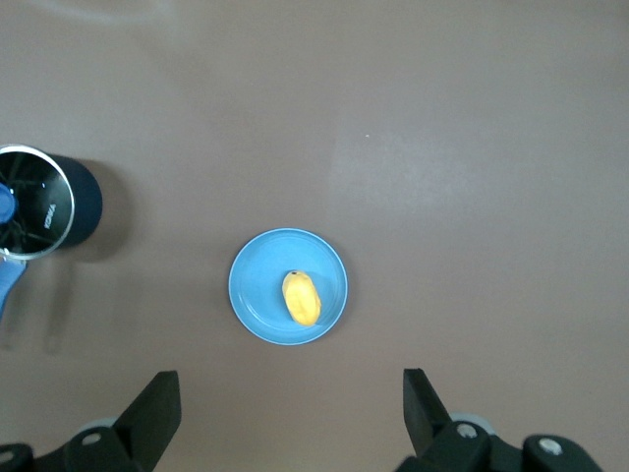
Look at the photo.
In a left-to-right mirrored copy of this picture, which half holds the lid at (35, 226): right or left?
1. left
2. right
2
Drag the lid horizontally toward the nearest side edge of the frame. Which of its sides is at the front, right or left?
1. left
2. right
1
